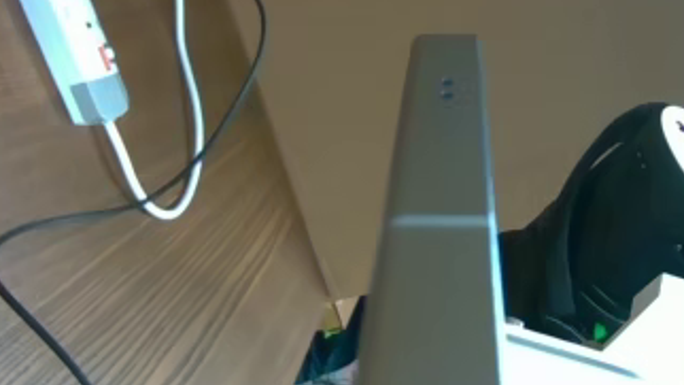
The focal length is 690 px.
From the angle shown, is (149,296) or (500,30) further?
(500,30)

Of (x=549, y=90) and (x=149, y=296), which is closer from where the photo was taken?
(x=149, y=296)

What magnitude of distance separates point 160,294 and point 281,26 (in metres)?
0.441

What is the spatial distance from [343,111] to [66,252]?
500 millimetres

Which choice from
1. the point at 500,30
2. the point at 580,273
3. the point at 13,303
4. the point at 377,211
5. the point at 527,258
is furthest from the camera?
the point at 377,211

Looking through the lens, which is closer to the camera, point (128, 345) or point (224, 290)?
point (128, 345)

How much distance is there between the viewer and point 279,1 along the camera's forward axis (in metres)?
0.918

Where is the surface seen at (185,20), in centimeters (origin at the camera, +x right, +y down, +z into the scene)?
(-16.5, -18.5, 79.9)

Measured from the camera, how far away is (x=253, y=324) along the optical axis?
0.782m

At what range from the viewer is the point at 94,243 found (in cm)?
55.1

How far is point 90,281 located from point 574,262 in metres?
0.409

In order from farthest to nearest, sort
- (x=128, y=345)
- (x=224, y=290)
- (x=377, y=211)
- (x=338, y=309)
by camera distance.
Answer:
(x=338, y=309) → (x=377, y=211) → (x=224, y=290) → (x=128, y=345)

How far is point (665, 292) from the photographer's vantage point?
5.88 inches

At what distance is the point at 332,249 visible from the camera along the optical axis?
1.040 m

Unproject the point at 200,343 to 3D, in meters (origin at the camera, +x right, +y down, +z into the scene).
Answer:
(-0.130, 0.142, 0.662)

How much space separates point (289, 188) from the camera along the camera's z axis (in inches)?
39.20

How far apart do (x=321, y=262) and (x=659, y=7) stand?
0.581m

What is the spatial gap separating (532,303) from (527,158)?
71.0cm

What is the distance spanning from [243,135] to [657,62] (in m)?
0.524

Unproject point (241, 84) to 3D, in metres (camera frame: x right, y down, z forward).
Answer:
(-0.122, -0.134, 0.909)

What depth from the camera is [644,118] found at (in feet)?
0.703

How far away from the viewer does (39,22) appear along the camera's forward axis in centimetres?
54.6

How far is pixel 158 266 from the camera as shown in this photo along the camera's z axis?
62.5 centimetres
